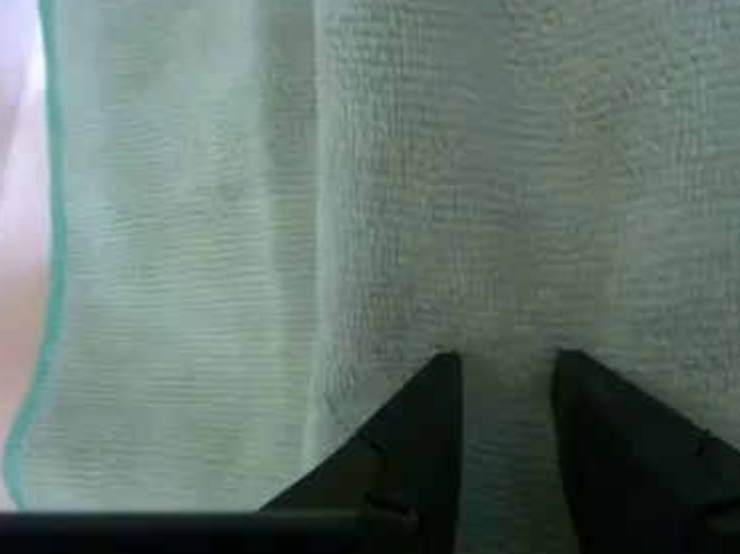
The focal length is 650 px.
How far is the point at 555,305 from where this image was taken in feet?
0.35

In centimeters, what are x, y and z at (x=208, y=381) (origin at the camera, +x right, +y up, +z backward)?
(-4.1, -2.7, -17.1)

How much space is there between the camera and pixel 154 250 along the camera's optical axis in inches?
7.15

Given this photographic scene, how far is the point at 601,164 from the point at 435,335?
0.04 metres

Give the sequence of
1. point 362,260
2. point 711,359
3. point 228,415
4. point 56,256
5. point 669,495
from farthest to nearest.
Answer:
1. point 56,256
2. point 228,415
3. point 362,260
4. point 711,359
5. point 669,495

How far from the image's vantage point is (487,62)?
0.11 metres

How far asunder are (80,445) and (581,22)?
0.18 m

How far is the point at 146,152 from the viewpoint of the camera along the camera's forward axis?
0.19 metres

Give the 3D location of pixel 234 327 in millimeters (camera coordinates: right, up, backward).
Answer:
(-33, -13, -166)

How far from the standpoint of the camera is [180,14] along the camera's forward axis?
0.18 metres

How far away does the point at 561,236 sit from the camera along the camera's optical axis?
4.21 inches

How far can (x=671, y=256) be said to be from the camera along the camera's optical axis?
97mm

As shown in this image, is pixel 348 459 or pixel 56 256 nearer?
pixel 348 459

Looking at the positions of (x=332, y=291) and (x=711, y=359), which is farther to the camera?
(x=332, y=291)

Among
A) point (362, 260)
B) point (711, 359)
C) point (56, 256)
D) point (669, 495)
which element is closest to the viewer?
point (669, 495)

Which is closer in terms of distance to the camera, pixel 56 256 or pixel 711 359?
pixel 711 359

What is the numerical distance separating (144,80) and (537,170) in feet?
0.42

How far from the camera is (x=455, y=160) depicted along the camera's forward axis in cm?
11.2

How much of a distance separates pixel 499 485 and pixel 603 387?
3.2 centimetres

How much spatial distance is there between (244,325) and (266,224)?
0.03m

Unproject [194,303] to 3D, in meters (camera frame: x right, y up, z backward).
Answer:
(-0.045, -0.007, -0.173)

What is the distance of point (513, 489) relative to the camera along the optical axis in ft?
0.35

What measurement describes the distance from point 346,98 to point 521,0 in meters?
0.04
